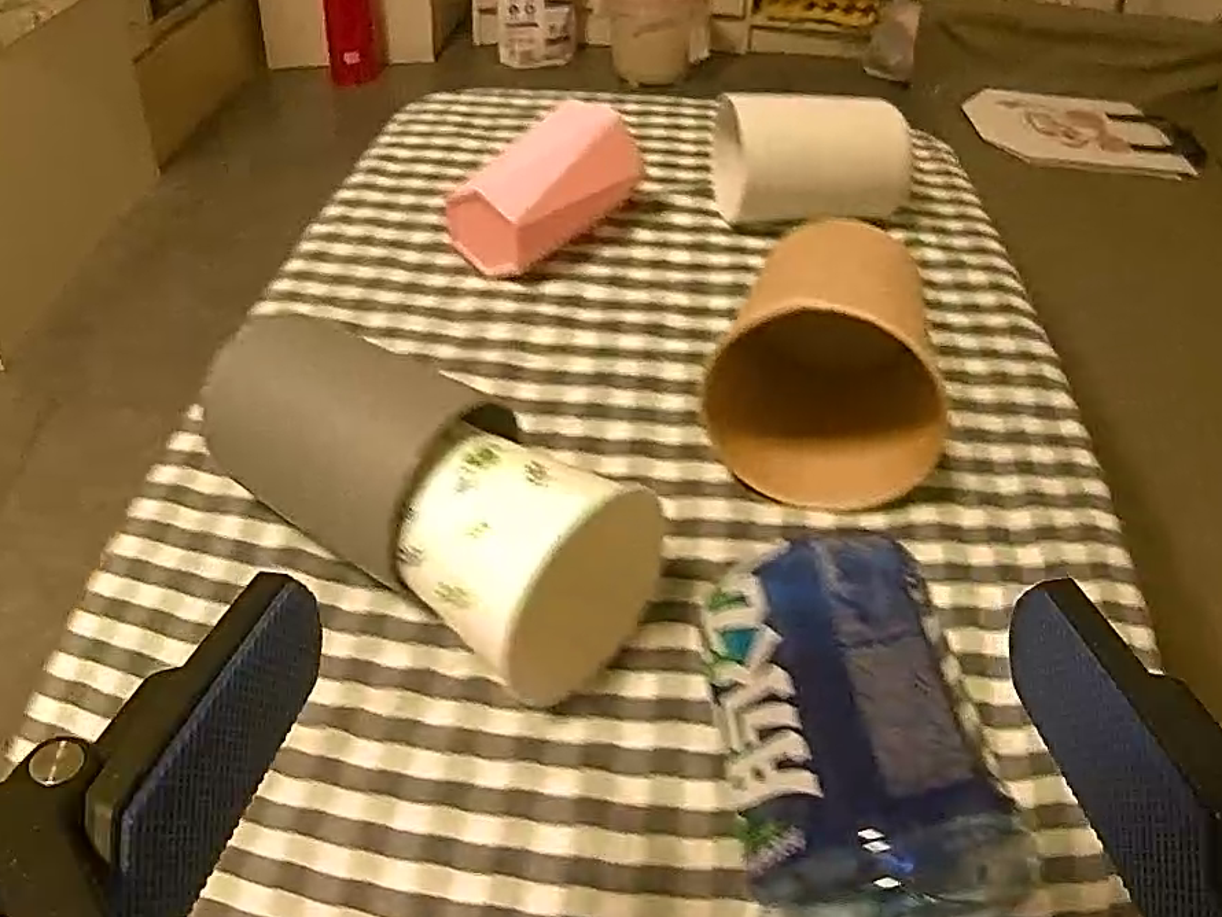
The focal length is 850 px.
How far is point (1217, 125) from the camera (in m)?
1.102
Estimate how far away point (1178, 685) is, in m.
0.077
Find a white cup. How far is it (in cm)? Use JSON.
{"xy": [529, 553], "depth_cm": 21.0}
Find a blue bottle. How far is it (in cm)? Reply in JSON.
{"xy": [880, 832], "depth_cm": 15.6}
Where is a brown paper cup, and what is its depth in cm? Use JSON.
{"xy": [819, 391], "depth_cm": 35.7}
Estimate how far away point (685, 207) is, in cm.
47.9
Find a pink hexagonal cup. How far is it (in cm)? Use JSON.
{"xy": [574, 162], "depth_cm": 41.3}
